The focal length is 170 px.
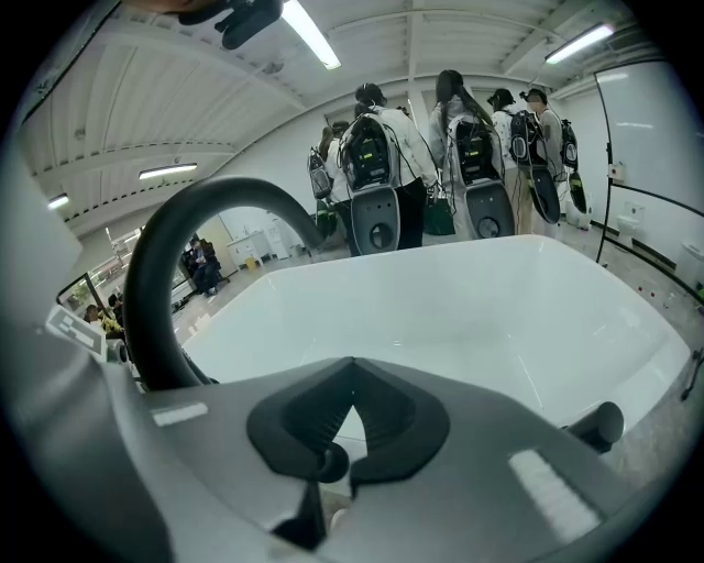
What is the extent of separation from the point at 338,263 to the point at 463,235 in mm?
930

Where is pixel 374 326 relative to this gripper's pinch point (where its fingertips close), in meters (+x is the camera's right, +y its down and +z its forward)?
(0.098, 0.185, 0.679)

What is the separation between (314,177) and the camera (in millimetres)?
1232

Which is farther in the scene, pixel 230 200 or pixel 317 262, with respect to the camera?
pixel 317 262

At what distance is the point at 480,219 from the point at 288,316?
4.243 feet

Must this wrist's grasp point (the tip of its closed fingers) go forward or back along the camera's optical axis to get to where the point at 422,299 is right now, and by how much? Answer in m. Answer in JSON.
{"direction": "forward", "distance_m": 0.586}

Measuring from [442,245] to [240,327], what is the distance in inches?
37.01

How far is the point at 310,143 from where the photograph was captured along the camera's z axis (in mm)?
2519

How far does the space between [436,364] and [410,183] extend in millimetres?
964

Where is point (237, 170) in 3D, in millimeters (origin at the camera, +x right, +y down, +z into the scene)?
(-2656, -2379, 2871)

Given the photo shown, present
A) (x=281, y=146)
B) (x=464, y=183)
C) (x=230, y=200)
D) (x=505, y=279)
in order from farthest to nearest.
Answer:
(x=281, y=146) > (x=464, y=183) > (x=505, y=279) > (x=230, y=200)

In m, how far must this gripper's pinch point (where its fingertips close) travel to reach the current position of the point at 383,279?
0.626

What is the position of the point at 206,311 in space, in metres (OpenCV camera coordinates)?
(-2.323, 0.540, 2.039)

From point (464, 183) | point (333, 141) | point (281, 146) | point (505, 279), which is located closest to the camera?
point (505, 279)

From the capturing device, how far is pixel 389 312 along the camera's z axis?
74.9 cm

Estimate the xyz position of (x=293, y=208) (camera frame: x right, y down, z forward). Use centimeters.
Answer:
(-5.9, -6.5, 14.6)

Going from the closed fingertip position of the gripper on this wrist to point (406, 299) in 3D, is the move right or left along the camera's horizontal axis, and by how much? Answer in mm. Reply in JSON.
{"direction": "right", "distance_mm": 231}

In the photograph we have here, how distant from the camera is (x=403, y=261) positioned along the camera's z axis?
2.206 feet

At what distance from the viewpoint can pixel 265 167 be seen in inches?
110.12

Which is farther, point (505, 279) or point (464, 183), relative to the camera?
point (464, 183)

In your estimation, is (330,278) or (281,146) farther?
(281,146)

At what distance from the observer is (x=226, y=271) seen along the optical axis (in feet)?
11.456

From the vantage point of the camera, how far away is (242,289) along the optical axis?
2449 mm

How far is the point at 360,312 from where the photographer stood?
78.8 centimetres

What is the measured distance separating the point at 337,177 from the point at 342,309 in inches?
40.81

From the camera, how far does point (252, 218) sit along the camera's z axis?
336.7cm

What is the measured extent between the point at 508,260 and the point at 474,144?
28.33 inches
